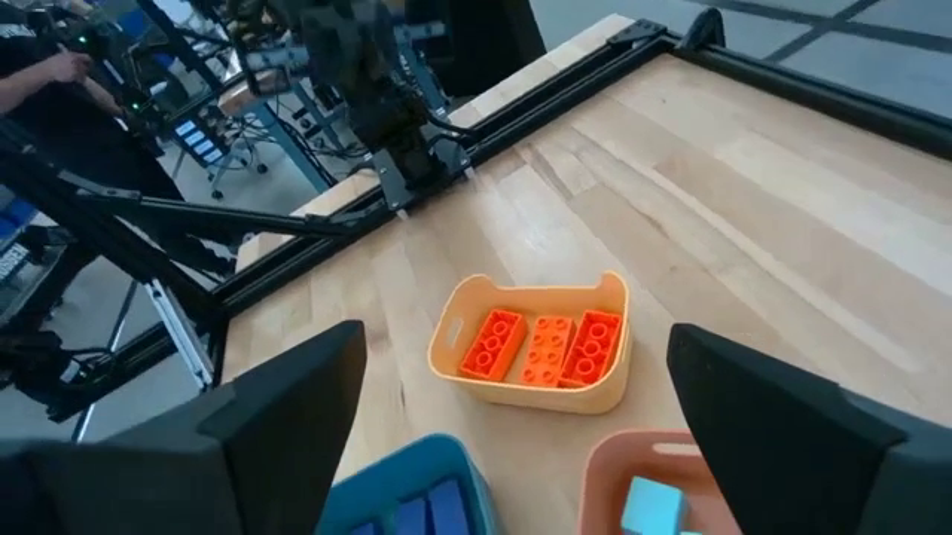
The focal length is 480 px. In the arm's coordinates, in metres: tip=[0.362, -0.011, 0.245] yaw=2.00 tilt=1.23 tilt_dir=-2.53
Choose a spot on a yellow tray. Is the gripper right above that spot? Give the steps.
Yellow tray: pixel (521, 397)
Going straight down, the gripper lands: below the picture
Offset right in the picture: about -0.079 m
Offset up in the picture: about 0.124 m
Picture right, in the arm's axes = (cos(yaw), sin(yaw)) = (cos(2.00), sin(2.00)) = (-0.416, 0.909)
Picture up, in the arm's axes = (-sin(yaw), cos(yaw)) = (-0.909, -0.416)
Move = offset right * picture right + offset up * picture up = -0.079 * (-0.416, 0.909) + 0.124 * (-0.909, -0.416) = (-0.080, -0.123) m
Target = tip + move = (0.362, -0.011) + (-0.080, -0.123) = (0.282, -0.134) m
Distance to move = sqrt((-0.080)^2 + (-0.123)^2) = 0.147 m
Lined up (within 0.02 m)? 0.147 >= 0.02, so no
